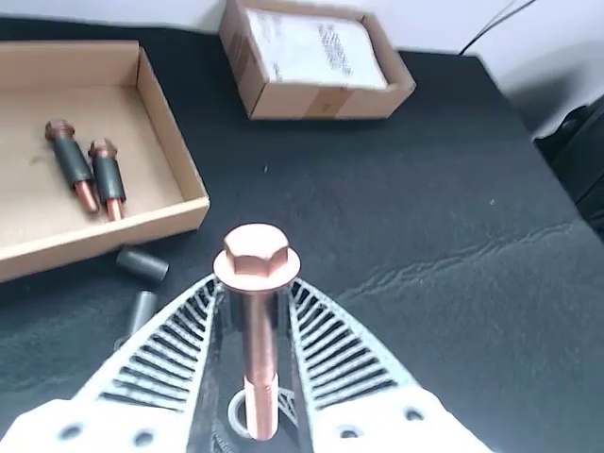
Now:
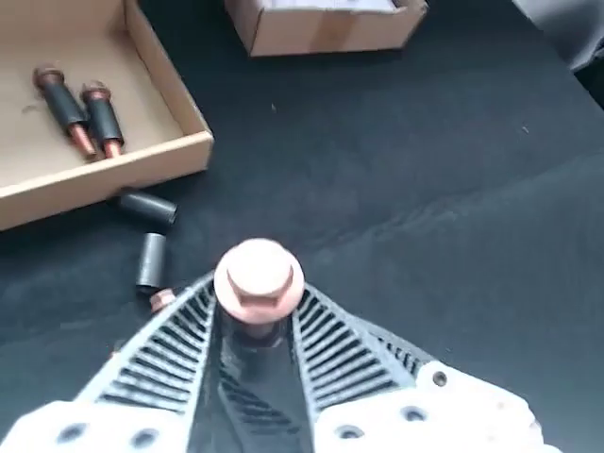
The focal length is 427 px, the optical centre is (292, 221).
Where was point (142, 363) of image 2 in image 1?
on the gripper
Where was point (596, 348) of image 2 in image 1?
out of view
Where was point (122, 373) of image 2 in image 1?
on the gripper
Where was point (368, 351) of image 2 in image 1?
on the gripper
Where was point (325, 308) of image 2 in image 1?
on the gripper
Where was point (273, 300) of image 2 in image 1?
moved
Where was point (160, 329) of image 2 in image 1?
on the gripper
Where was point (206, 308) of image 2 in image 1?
on the gripper
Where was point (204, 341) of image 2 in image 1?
on the gripper
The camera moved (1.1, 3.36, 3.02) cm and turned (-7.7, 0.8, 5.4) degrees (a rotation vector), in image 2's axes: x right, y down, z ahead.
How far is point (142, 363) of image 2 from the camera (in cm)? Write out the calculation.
In image 1: it moves with the camera, so can't triangulate
Depth ≈ 9.3 cm
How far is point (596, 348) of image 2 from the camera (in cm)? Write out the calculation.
In image 1: out of view, so can't triangulate
Depth ≈ 42.2 cm
